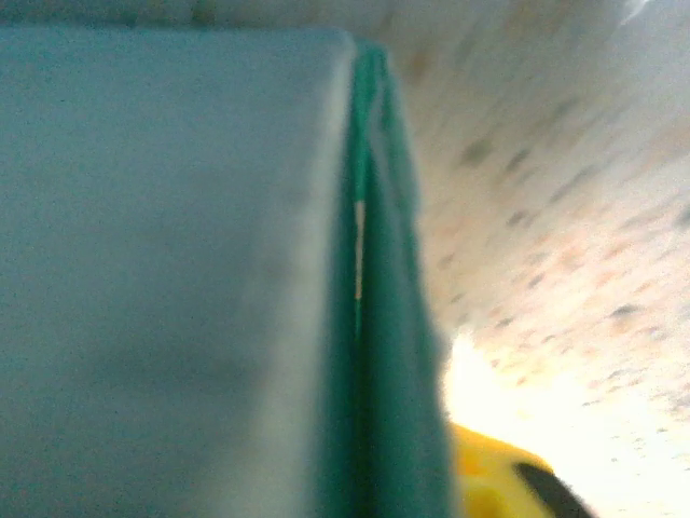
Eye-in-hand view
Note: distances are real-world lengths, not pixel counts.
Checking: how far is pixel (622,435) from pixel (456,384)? 0.051 m
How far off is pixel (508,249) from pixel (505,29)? 0.030 m
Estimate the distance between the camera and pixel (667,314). 0.066 m
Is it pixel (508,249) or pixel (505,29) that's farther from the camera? pixel (508,249)
